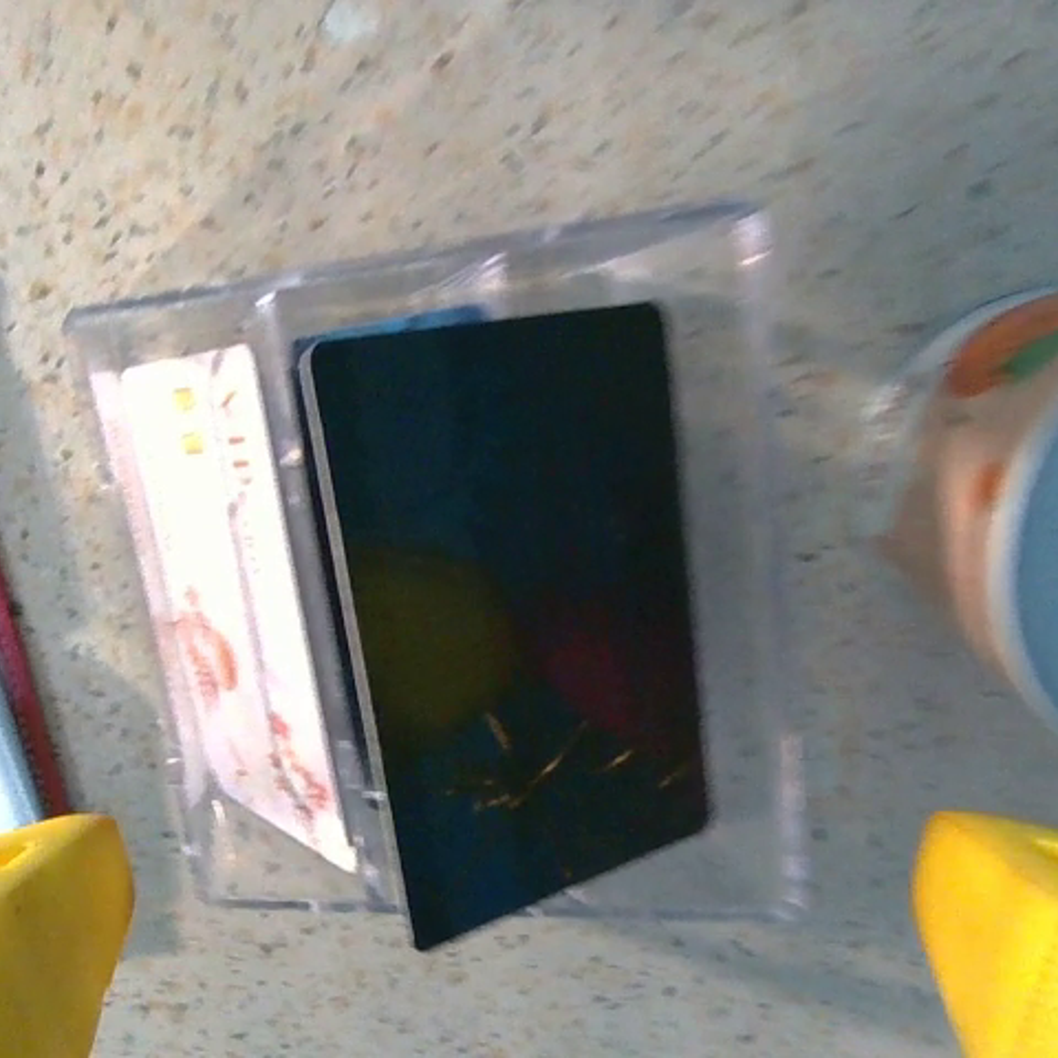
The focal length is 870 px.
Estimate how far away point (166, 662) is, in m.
0.189
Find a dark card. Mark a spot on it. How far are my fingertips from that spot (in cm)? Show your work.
Where the fingertips would meet: pixel (518, 858), depth ≈ 9.3 cm
Dark card: pixel (499, 461), depth ≈ 12.1 cm
Ahead = object depth - fingertip depth = 12.1 - 9.3 = 2.8 cm
Right of the fingertips ≈ -0.2 cm
Down from the fingertips ≈ -4.5 cm
Straight-line distance = √(ahead² + right² + down²) = √(2.8² + (-0.2)² + (-4.5)²) = 5.3 cm
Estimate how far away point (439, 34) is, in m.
0.159
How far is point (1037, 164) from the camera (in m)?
0.161
